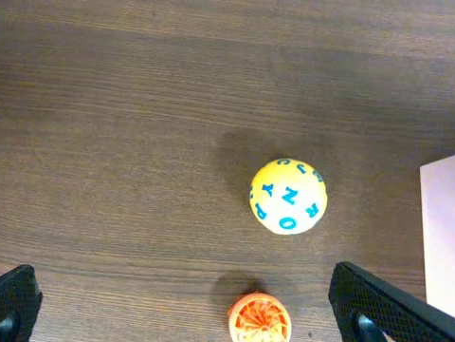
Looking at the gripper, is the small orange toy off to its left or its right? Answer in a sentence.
The lateral correction needed for the small orange toy is to the right.
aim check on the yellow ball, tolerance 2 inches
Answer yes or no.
no
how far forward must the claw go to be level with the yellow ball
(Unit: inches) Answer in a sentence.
Measured along the approach axis, the fingertips are short of the yellow ball by 6 inches.
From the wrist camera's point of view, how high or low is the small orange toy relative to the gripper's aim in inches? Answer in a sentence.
To bring the jaws onto the small orange toy vertically in the wrist view, the gripper should travel 6 inches down.
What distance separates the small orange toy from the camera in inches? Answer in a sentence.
The small orange toy lies at roughly 10 inches from the camera.
